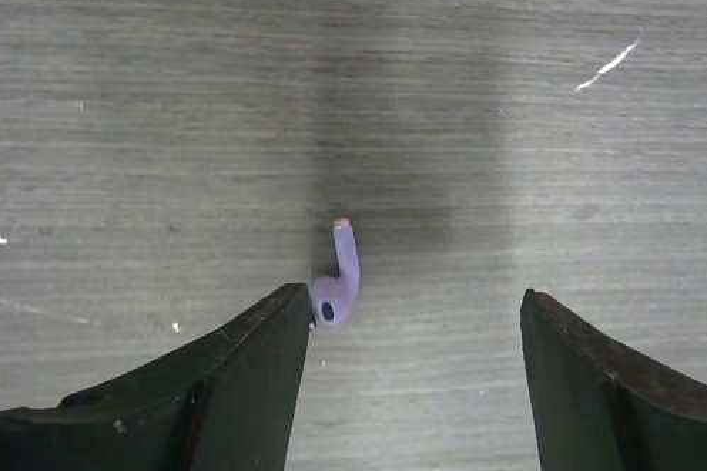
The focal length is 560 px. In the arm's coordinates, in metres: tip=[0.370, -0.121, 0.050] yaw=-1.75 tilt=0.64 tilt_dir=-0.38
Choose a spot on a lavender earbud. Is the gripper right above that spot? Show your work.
Lavender earbud: at (332, 292)
Spot straight below the gripper: (398, 259)
Error right in the image ~ -0.021 m
Error up in the image ~ -0.008 m
Image right, in the arm's axes = (cos(yaw), sin(yaw)) = (cos(-1.75), sin(-1.75)) = (-0.178, -0.984)
Image up, in the arm's axes = (-sin(yaw), cos(yaw)) = (0.984, -0.178)
Move = error right * image right + error up * image up = -0.021 * (-0.178, -0.984) + (-0.008) * (0.984, -0.178) = (-0.004, 0.022) m
Target = tip + move = (0.370, -0.121) + (-0.004, 0.022) = (0.366, -0.099) m
Length of the move = sqrt((-0.004)**2 + 0.022**2) = 0.022 m
Lined up (within 0.02 m)? 0.022 >= 0.02, so no
